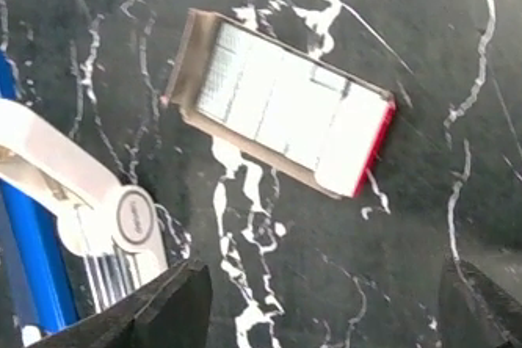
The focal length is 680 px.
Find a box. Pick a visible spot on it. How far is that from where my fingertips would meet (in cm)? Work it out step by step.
Where the fingertips would meet: pixel (319, 275), depth ~ 14.9 cm
Box: pixel (264, 97), depth ~ 24.2 cm
Ahead = object depth - fingertip depth = 24.2 - 14.9 = 9.3 cm
Right of the fingertips ~ -2.5 cm
Down from the fingertips ~ -5.2 cm
Distance = sqrt(ahead**2 + right**2 + down**2) = sqrt(9.3**2 + (-2.5)**2 + (-5.2)**2) = 10.9 cm
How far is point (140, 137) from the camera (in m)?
0.270
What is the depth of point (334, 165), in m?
0.226
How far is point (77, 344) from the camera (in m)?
0.095
